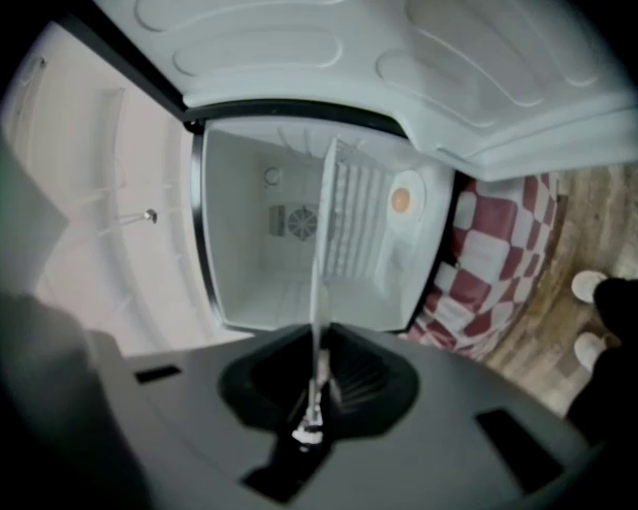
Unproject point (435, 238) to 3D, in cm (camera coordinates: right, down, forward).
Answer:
(22.1, -2.9, 25.3)

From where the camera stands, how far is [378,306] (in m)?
0.38

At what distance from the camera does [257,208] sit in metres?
0.40

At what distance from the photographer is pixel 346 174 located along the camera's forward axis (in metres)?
0.38

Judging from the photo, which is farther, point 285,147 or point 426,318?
point 426,318

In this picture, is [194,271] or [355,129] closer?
[355,129]

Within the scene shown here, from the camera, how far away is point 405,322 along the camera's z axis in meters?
0.32

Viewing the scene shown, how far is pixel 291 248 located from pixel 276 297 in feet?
0.49

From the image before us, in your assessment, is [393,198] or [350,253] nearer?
[393,198]

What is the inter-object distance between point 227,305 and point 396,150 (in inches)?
17.06

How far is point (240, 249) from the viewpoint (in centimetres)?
33.0

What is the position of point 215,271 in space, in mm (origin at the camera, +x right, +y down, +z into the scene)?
(-183, 29, 245)

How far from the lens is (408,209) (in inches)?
12.43

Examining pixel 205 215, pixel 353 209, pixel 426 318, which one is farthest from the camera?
pixel 353 209

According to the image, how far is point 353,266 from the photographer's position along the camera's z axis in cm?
48.6

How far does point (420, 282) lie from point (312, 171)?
14.48 inches

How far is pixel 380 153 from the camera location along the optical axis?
24.3 centimetres

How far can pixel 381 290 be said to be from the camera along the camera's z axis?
432 millimetres

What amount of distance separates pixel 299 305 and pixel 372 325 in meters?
0.18

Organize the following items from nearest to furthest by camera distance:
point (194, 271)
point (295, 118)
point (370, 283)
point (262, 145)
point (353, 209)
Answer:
point (295, 118) < point (262, 145) < point (353, 209) < point (370, 283) < point (194, 271)

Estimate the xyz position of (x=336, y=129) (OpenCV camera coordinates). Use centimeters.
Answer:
(2.3, -17.4, 17.8)

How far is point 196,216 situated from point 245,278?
20.5 centimetres

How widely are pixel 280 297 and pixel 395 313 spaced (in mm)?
288
